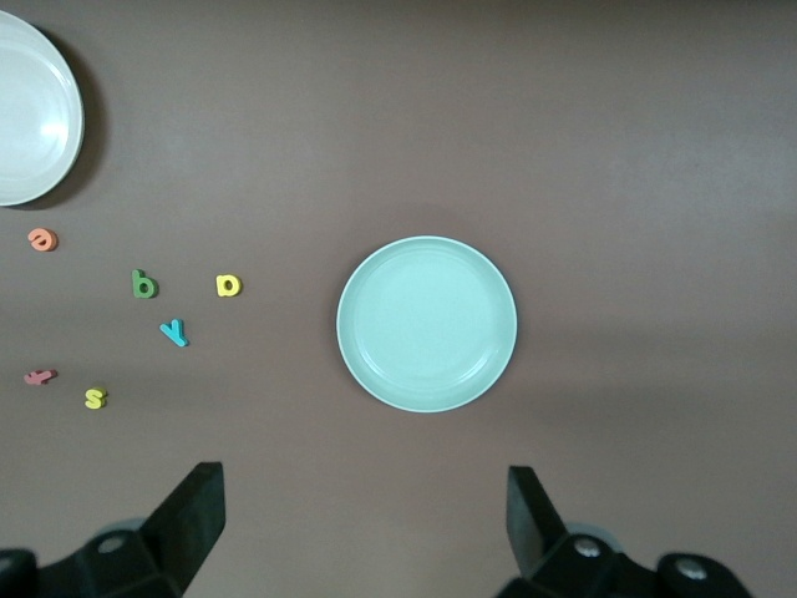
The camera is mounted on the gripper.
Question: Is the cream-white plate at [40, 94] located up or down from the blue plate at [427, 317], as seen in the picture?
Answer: up

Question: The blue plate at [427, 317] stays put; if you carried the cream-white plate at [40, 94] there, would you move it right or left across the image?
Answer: right

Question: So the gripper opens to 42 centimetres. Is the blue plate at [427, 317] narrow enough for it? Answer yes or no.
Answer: Yes

